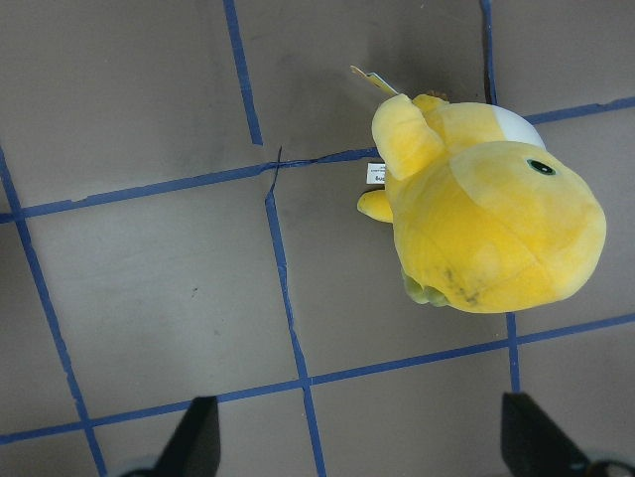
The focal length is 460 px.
Going straight from the spot at pixel x=225, y=323 to the yellow plush toy at pixel x=486, y=218 covers 31.9 cm.
The yellow plush toy at pixel x=486, y=218 lies at roughly 25.5 cm from the camera.
As the crow flies, the spot at pixel x=277, y=332 to the spot at pixel x=564, y=398 is 34.4 cm.
The spot at pixel x=299, y=210 appears at a camera distance of 46.8 cm.
The real-world distance between the spot at pixel x=299, y=210 and the spot at pixel x=479, y=29 is approximately 24.6 cm.
The distance from the camera to the spot at pixel x=277, y=332 is 49.6 cm.
The spot at pixel x=377, y=235 lies at roughly 47.9 cm from the camera.
